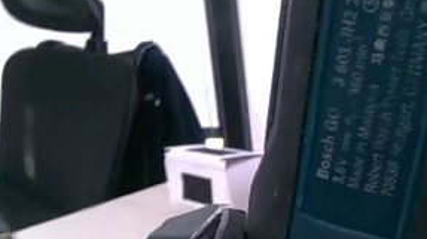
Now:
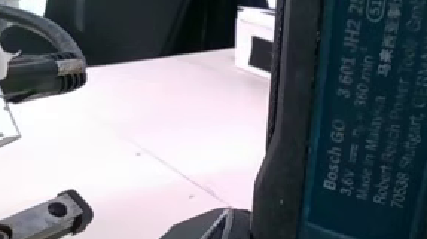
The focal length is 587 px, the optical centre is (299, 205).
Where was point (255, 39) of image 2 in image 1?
[184, 175]
